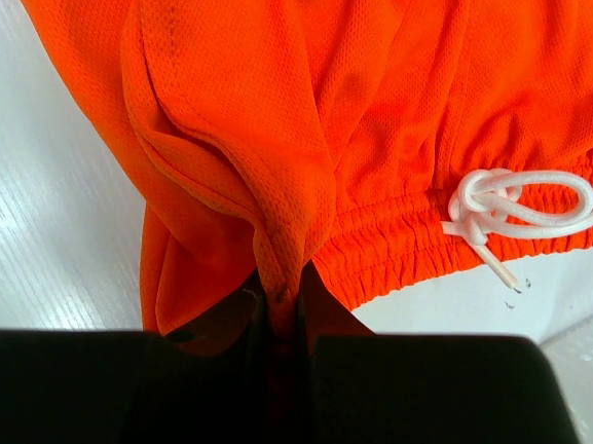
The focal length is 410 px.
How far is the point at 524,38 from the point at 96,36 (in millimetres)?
199

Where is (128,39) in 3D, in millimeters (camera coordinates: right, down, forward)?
(-54, -59, 129)

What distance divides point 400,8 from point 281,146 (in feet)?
0.294

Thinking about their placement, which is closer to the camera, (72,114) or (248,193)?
(248,193)

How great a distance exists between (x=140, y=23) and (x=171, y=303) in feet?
0.333

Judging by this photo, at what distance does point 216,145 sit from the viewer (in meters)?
0.128

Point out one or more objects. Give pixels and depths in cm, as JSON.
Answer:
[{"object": "drawstring", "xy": [511, 202], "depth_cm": 21.0}]

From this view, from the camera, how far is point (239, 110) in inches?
5.58

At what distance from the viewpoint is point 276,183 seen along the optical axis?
0.400ft

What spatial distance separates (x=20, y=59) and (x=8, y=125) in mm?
26

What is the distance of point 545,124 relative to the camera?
8.55 inches

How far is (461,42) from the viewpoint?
0.190 m

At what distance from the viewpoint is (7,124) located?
153mm

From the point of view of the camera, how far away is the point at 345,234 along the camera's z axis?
193 mm

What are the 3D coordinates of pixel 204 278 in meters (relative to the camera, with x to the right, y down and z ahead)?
(-0.037, 0.022, 0.161)

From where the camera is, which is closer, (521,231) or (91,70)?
(91,70)

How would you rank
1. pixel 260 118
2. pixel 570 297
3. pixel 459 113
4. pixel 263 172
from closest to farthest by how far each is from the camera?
1. pixel 263 172
2. pixel 260 118
3. pixel 459 113
4. pixel 570 297

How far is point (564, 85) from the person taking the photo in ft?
0.706
